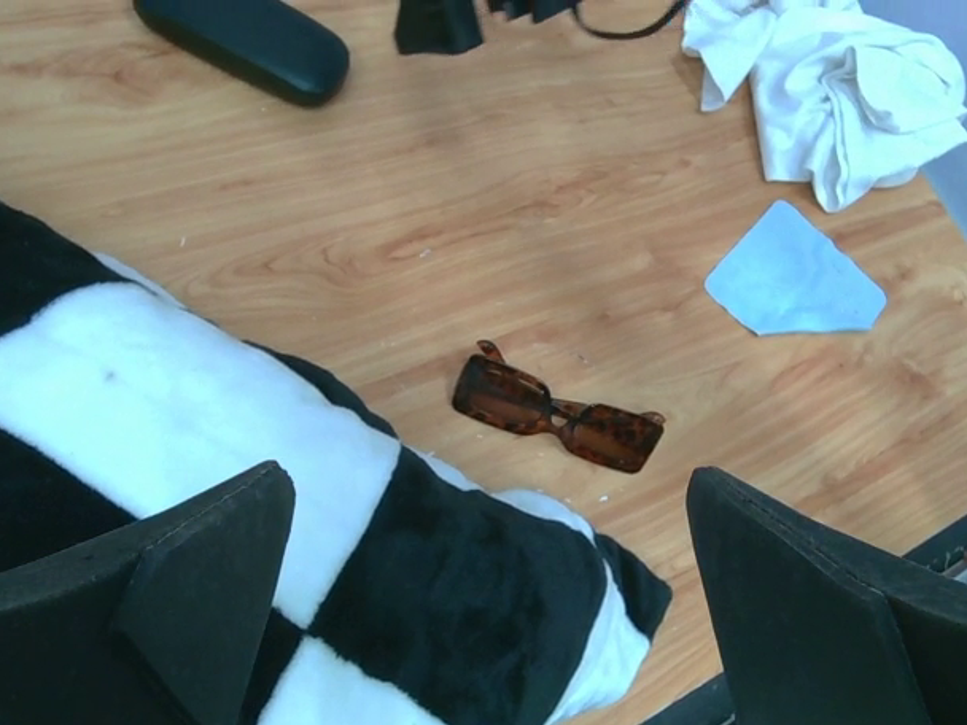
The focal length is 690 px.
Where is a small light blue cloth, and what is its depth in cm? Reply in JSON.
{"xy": [786, 282], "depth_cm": 58.8}
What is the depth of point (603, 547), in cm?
42.9
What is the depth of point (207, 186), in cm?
47.9
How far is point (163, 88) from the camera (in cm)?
49.5
